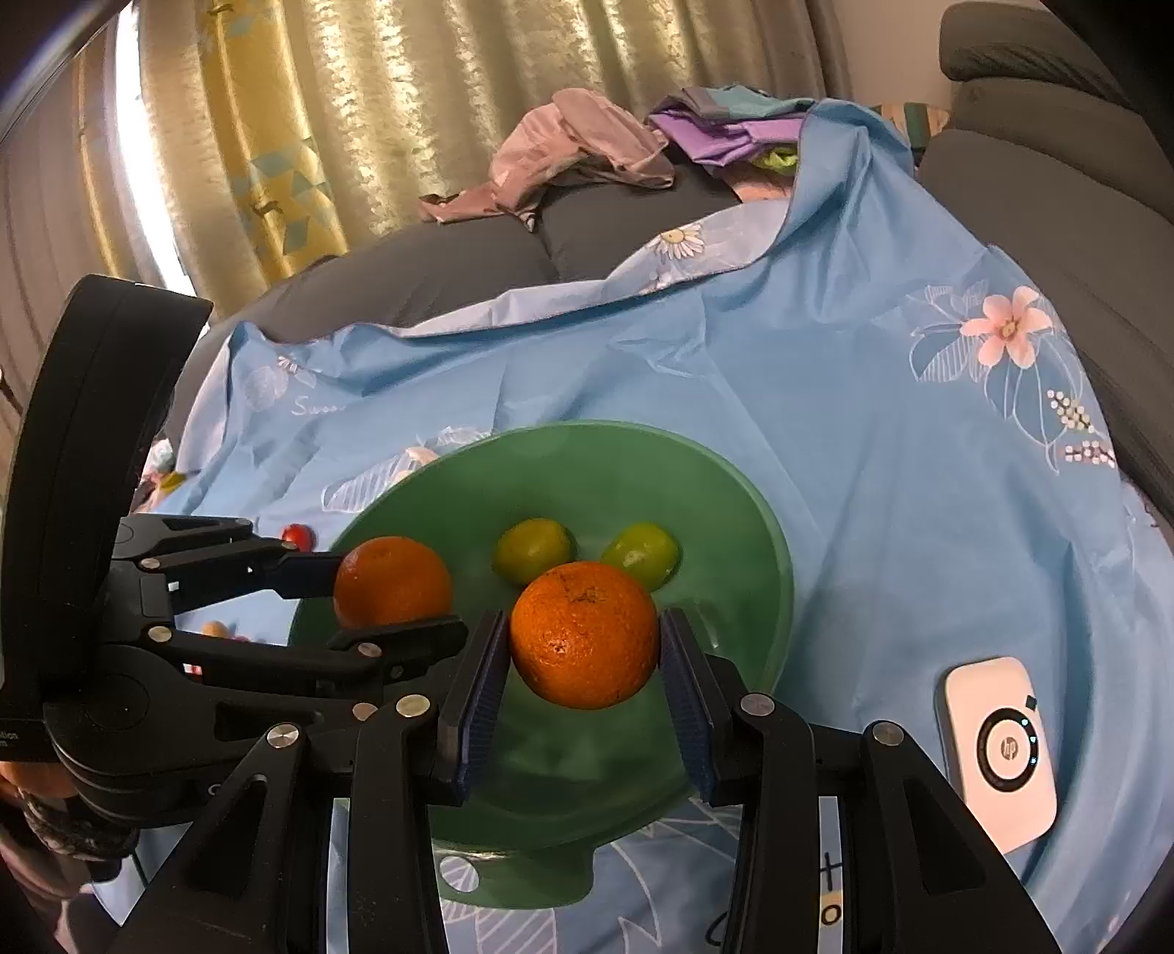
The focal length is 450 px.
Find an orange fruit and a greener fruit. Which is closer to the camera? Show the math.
Orange fruit: at (585, 621), depth ≈ 10.4 cm
Greener fruit: at (532, 548), depth ≈ 24.2 cm
Compare the depths: 10.4 < 24.2
Answer: orange fruit
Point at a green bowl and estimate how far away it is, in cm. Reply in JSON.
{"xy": [572, 780], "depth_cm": 16.7}
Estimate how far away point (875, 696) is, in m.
0.162
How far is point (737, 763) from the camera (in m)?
0.065
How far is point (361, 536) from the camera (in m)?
0.212
